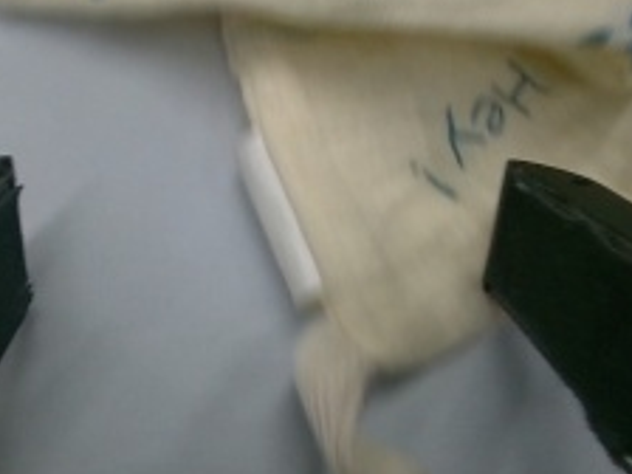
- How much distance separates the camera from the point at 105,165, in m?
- Approx. 0.111 meters
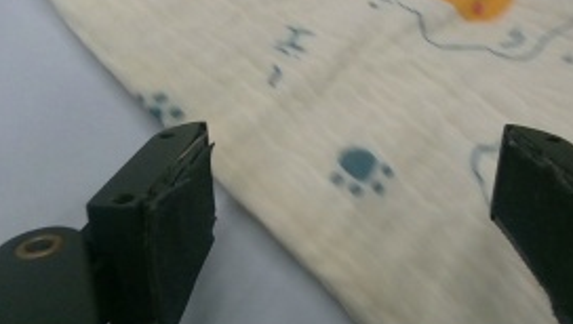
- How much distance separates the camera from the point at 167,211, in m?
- Approx. 0.078 meters
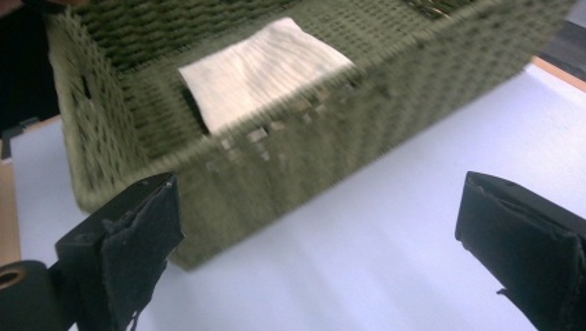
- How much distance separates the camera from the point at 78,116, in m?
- Approx. 0.156 meters
